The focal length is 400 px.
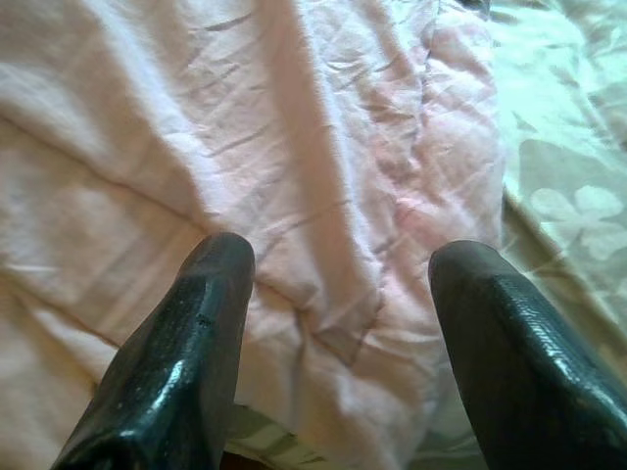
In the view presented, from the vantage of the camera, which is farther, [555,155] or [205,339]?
[555,155]

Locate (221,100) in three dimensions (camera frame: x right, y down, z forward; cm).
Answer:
(-4.3, -6.0, 18.0)

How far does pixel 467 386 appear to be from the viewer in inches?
3.17

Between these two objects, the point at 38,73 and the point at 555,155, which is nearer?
the point at 38,73

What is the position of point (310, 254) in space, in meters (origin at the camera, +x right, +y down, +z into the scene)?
(-0.002, 0.010, 0.167)

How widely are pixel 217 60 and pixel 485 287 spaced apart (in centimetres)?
16.5

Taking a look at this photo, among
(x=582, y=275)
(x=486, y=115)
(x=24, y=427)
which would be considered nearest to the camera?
(x=24, y=427)

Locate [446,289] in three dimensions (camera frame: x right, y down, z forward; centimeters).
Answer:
(3.1, 1.4, 9.3)

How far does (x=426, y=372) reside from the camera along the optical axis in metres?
0.169

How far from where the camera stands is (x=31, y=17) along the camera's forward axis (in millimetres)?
166

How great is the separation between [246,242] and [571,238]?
0.165m

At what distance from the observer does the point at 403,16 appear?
226mm

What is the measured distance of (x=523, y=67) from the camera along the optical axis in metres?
0.251

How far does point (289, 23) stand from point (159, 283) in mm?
139

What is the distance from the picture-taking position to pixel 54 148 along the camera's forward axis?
0.160 metres

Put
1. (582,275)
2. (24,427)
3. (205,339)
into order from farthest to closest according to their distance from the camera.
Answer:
(582,275)
(24,427)
(205,339)

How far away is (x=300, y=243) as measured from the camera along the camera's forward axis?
0.549 ft

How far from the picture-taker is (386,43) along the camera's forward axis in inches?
8.40

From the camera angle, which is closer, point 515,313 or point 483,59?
point 515,313

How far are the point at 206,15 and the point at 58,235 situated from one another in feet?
0.407

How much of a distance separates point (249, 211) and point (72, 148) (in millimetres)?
76

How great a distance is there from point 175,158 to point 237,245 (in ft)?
0.262

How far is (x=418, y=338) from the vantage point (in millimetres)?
168
